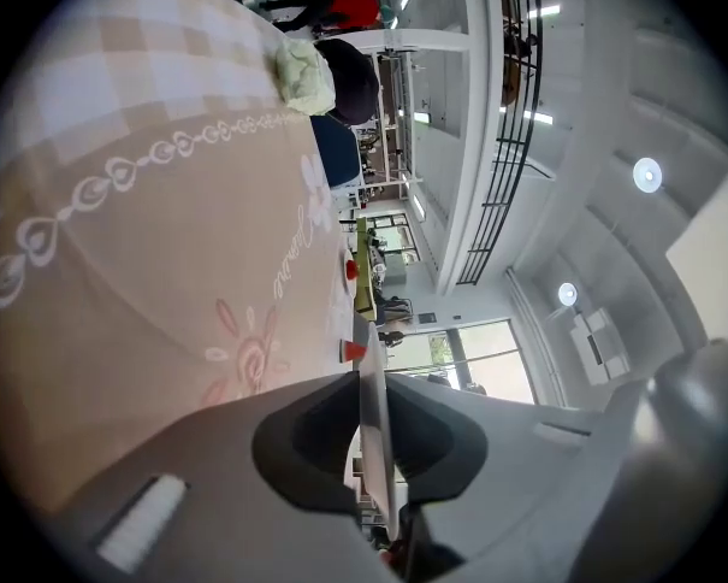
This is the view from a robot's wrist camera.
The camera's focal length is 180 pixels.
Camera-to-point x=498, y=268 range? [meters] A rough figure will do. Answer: About 4.4 metres
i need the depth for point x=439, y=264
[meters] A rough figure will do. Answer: About 4.1 metres
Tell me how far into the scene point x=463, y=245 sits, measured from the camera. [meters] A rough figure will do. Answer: About 3.4 metres
